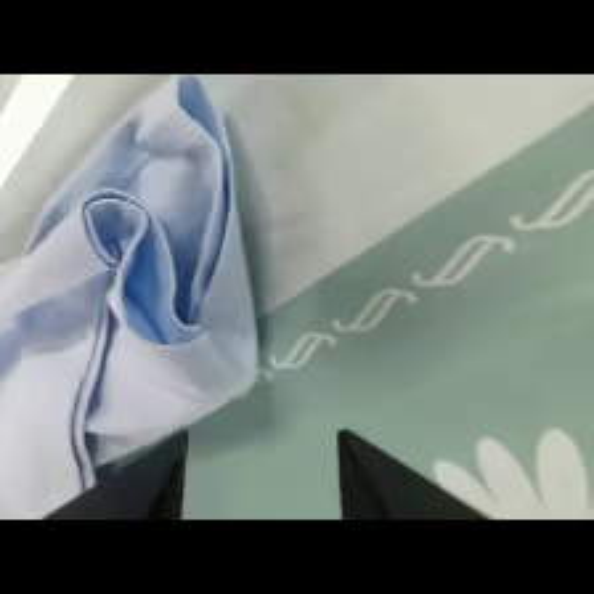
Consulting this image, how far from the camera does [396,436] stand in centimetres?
22.9

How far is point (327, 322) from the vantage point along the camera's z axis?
23.4 cm

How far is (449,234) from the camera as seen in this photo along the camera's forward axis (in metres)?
0.199

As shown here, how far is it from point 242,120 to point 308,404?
115 mm

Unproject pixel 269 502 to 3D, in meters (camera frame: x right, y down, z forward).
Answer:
(0.005, 0.079, 0.277)

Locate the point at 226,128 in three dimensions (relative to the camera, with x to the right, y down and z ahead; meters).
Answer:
(-0.012, -0.078, 0.235)

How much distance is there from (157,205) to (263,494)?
0.137 meters

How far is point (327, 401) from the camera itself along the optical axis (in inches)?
9.60

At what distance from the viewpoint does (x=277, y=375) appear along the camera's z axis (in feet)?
0.838

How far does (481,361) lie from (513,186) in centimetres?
5.8

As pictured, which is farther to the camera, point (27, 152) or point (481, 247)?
point (27, 152)

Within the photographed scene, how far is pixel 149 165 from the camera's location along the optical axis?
0.836 ft

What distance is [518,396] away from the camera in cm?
19.9

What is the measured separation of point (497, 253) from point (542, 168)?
28 millimetres

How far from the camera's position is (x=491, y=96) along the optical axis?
0.591 ft

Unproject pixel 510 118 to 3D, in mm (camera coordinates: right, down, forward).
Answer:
(74, -62, 179)

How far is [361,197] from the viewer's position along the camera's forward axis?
0.695 ft

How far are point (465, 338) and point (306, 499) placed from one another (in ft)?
0.343

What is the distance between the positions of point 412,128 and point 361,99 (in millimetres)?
20

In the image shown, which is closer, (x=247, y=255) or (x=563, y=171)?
(x=563, y=171)
